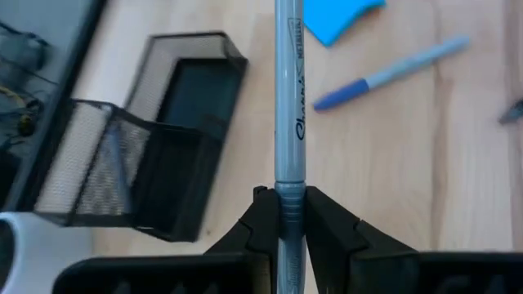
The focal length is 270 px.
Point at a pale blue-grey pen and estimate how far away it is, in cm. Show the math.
Location: (414, 62)
Endpoints: (314, 107), (468, 38)
Size in the image = sqrt((468 - 314)**2 + (107 - 38)**2) = 169 px
Physical size ~ 14.3 cm
Depth = focal length * physical size / size in the image = 270 * 14.3 / 169 = 22.8 cm
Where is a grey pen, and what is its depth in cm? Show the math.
Location: (289, 134)
Endpoints: (274, 147), (304, 147)
Size in the image = 304 - 274 = 30 px
Physical size ~ 1.1 cm
Depth = focal length * physical size / size in the image = 270 * 1.1 / 30 = 9.9 cm
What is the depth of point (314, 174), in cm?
24.1
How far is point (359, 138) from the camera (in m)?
0.236
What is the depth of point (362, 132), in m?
0.236
